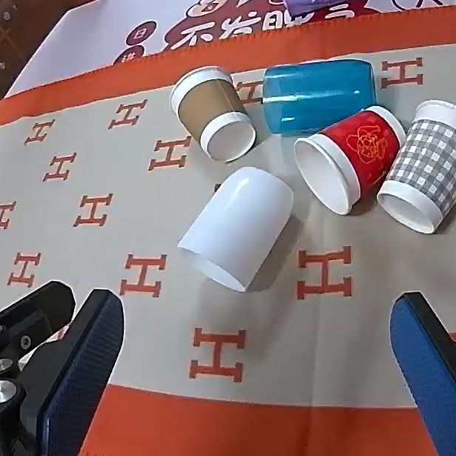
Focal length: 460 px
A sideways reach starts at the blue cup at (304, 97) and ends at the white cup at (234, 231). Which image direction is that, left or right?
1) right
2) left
2) left
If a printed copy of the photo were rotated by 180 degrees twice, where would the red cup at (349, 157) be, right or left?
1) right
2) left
1) right
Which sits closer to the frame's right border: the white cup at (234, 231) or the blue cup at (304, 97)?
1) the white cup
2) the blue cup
2) the blue cup
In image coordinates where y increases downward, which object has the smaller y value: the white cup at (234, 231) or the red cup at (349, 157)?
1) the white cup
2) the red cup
2) the red cup
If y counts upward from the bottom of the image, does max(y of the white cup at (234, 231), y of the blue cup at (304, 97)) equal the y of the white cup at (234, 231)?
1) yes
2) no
2) no
